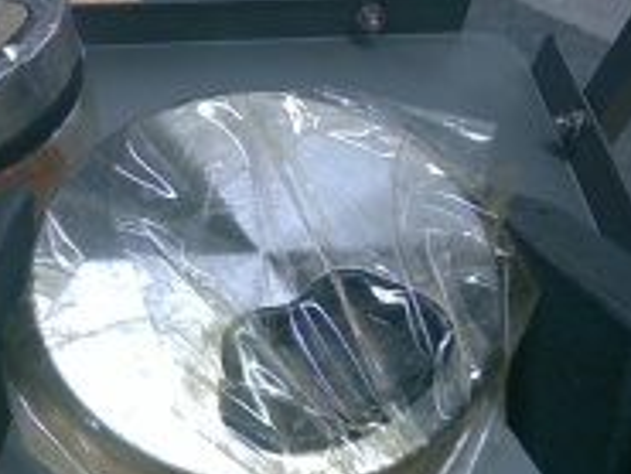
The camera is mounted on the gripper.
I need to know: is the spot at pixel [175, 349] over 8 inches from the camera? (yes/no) no
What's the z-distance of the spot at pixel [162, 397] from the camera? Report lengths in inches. about 3.3 inches
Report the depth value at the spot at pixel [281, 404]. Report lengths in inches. about 3.4 inches
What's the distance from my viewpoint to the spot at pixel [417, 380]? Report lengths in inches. about 3.5 inches
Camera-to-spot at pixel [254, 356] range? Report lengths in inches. about 3.5 inches
